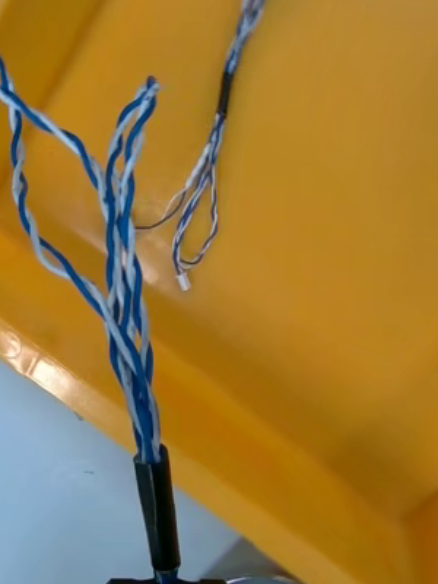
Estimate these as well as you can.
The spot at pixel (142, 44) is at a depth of 254 mm.
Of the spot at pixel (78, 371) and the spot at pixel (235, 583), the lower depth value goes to the spot at pixel (78, 371).
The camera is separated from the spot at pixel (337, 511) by 272 mm.
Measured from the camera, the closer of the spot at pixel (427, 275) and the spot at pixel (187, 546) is the spot at pixel (427, 275).
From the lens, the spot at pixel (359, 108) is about 250 mm away.
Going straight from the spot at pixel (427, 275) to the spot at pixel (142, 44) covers 162 mm.
